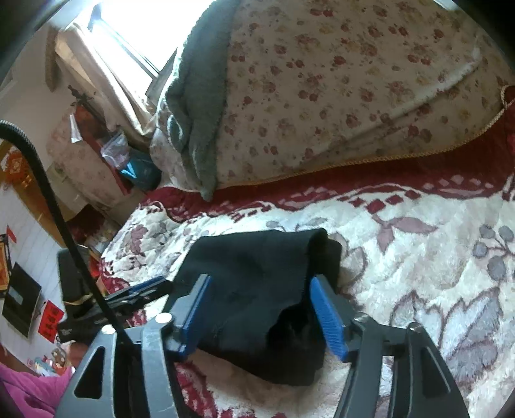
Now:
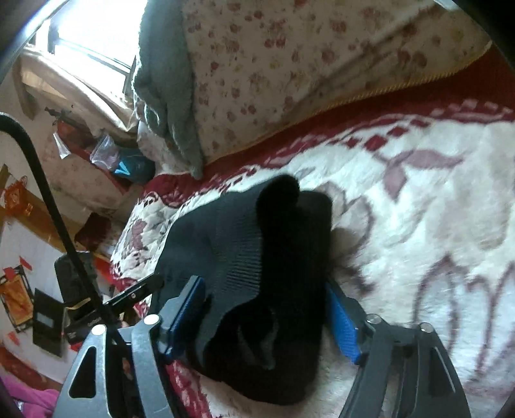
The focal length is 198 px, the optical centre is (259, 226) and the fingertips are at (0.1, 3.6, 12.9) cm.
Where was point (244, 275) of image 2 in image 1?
[287, 293]
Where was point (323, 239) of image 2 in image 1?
[334, 273]
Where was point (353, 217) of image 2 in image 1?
[353, 261]
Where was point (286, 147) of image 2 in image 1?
[300, 193]
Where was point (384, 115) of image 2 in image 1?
[386, 182]
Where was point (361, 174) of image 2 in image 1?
[362, 230]
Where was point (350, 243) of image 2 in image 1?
[349, 278]
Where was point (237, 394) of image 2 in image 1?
[254, 385]
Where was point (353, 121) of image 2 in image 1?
[361, 182]
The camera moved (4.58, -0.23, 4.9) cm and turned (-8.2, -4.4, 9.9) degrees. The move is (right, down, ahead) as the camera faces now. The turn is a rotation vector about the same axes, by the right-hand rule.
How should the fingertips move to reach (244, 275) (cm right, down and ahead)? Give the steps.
Same point in image 1: (287, 293)
Lens distortion: small
Without the rotation = (287, 293) rotated by (8.2, 4.4, -9.9) degrees = (310, 257)
Parallax in x = 310 − 244 = 66 px
Pixels from centre = 310 − 259 = 51 px
Depth = (focal length × move right − pixels from centre × move ahead) ÷ parallax = (198 × 4.58 − 51 × 4.9) ÷ 66 = (906.84 − 249.9) ÷ 66 = 656.94 ÷ 66 = 10.0 cm
Right of the camera = (x − centre x) × depth ÷ focal length = (244 − 259) × 10.0 ÷ 198 = -0.8 cm
Down from the camera = (y − centre y) × depth ÷ focal length = (275 − 226) × 10.0 ÷ 198 = 2.5 cm
Offset = (right, down, depth) − fingertips = (-0.8, 2.5, 10.0) − (0.1, 3.6, 12.9) = (-0.9, -1.1, -2.9) cm
If I closed now, would that point be between the fingertips? no
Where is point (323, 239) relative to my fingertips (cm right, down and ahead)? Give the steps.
Same point in image 1: (334, 273)
Lens distortion: too large to triangulate
Depth ≈ 11.6 cm
Right of the camera ≈ 3.9 cm
Down from the camera ≈ 0.8 cm
Offset = (right, down, depth) − fingertips = (3.9, 0.8, 11.6) − (0.1, 3.6, 12.9) = (3.8, -2.8, -1.3) cm
If I closed now, would that point be between the fingertips? no
